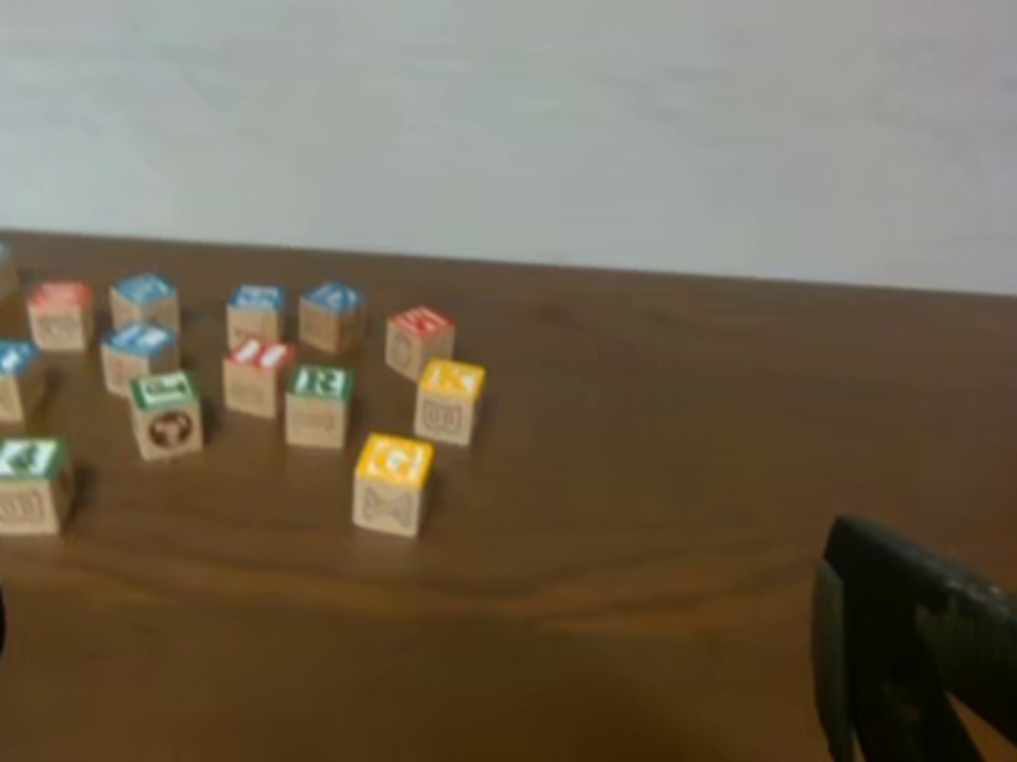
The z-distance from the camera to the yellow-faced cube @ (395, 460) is 14 in.
